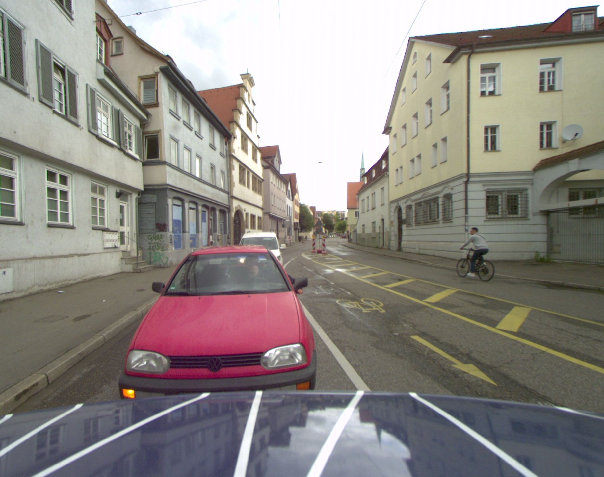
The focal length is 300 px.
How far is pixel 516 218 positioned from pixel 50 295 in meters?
20.5

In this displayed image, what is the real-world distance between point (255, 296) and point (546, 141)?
18967 mm

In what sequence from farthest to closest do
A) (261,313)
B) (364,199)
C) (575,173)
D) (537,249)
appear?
1. (364,199)
2. (537,249)
3. (575,173)
4. (261,313)

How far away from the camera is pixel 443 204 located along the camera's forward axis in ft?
62.8

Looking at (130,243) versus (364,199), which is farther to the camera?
(364,199)

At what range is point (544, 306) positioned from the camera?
25.1 feet

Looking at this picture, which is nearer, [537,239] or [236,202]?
[537,239]

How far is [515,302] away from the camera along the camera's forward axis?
801 cm

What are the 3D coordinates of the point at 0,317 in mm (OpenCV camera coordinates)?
(-6000, 1575, 5126)

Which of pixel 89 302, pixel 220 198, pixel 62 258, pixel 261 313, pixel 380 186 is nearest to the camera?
pixel 261 313

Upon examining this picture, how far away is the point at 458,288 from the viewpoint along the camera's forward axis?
9.91 metres

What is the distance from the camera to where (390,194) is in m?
28.4

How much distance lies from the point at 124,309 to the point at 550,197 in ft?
63.4

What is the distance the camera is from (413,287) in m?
9.96

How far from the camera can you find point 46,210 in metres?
7.34

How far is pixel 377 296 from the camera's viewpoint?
8.38 m

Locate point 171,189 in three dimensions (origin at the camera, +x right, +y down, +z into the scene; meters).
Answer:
(-6.31, -2.32, 13.58)

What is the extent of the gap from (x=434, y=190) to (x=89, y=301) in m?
19.7

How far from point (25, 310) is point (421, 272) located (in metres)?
14.1

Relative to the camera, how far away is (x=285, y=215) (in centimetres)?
4737

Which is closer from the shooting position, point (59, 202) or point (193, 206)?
point (59, 202)

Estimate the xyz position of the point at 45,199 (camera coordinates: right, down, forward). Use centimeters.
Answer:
(-713, -110, 739)

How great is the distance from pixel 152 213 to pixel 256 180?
62.2ft
